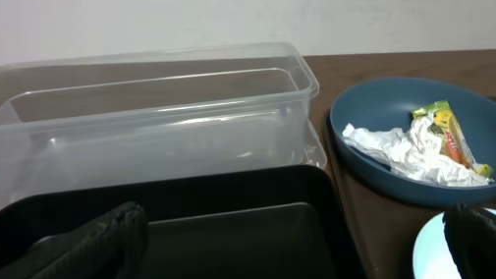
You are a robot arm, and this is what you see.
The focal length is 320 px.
Prompt: how much to nudge the hand left or right for the black tray at (x=248, y=226)
Response: left 3.9 centimetres

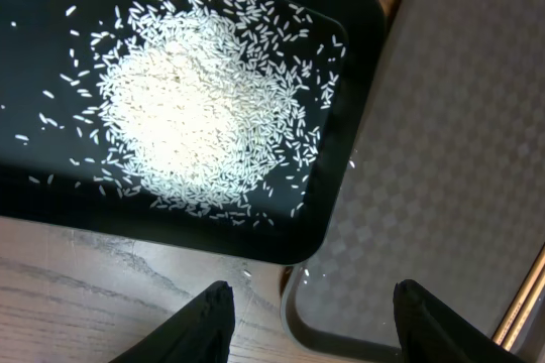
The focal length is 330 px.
Prompt: how much to nudge the hand left or right for the black tray at (x=27, y=61)
Response: left 16.9 centimetres

